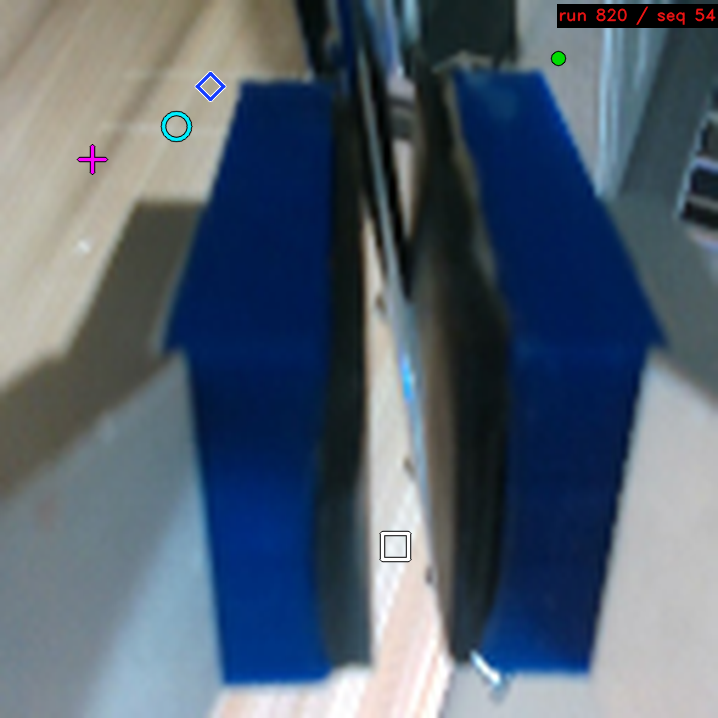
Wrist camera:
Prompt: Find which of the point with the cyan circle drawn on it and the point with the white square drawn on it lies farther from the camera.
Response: point with the white square drawn on it

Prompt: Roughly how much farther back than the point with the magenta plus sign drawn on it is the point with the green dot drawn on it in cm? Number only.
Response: 4.0

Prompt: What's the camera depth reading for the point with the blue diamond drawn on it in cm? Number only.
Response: 19.0

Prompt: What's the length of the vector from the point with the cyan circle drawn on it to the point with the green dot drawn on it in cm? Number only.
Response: 11.2

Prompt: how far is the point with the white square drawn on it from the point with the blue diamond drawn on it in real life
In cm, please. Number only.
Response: 24.9

